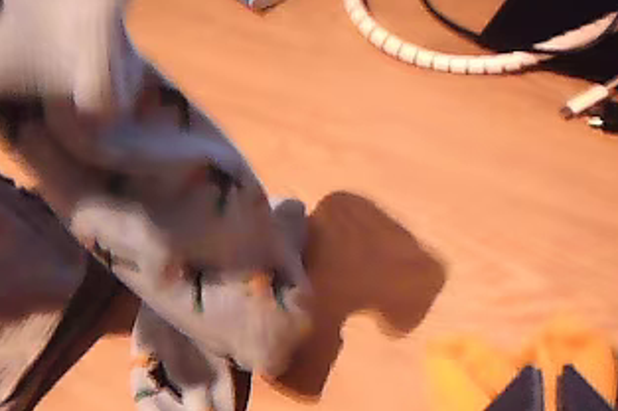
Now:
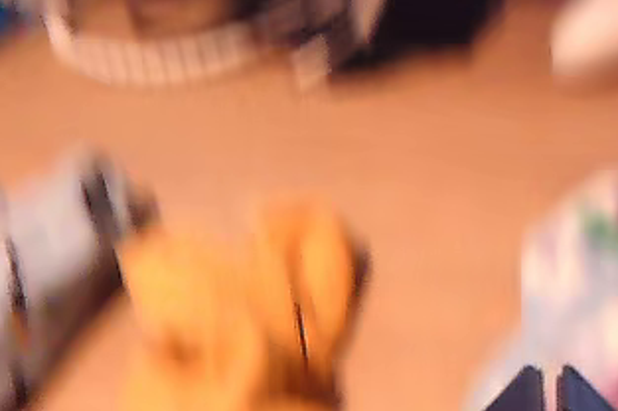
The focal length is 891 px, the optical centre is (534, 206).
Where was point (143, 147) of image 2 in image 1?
[427, 172]
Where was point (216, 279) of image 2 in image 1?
hidden
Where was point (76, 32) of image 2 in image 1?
out of view
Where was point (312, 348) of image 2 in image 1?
out of view
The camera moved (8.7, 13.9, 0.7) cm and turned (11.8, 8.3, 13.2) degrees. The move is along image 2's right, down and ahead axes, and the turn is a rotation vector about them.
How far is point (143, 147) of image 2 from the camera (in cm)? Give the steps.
In image 1: (427, 172)
Lens distortion: small
Corrected for the turn = (427, 172) rotated by (-11.8, -8.3, -13.2) degrees = (307, 399)
Shift in y = 399 - 147 = 252 px
Pixels from centre = 399 - 206 = 193 px
Depth = (focal length * move down - pixels from centre * move ahead) / shift = (891 * 13.9 - 193 * 0.7) / 252 = (12384.9 - 135.1) / 252 = 12249.8 / 252 = 48.6 cm
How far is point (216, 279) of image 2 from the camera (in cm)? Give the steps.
In image 1: hidden, so can't triangulate
Depth by eye: about 33.9 cm
